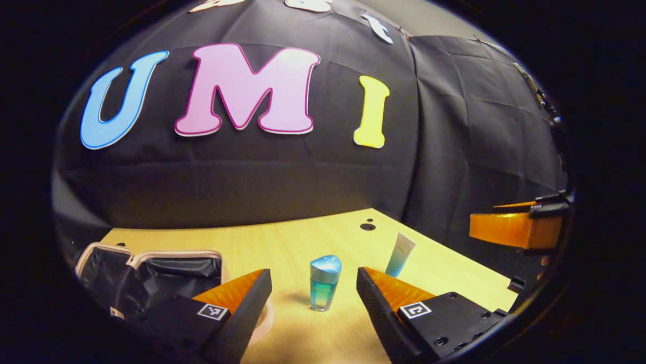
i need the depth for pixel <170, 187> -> Its depth is about 0.342 metres.
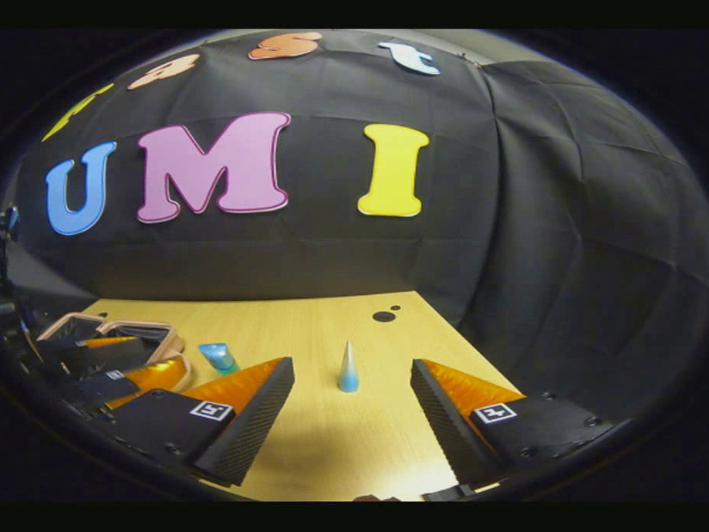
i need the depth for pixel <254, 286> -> Its depth is about 0.564 metres.
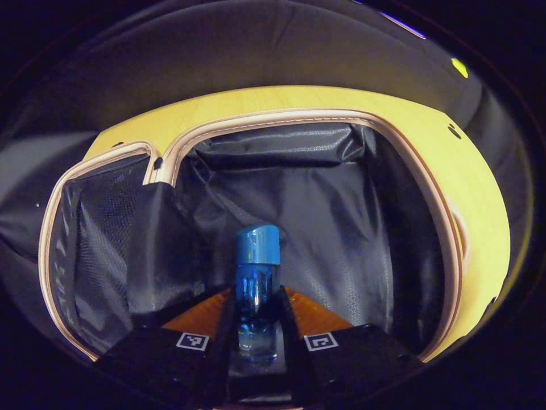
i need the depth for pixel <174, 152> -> Its depth is about 0.152 metres.
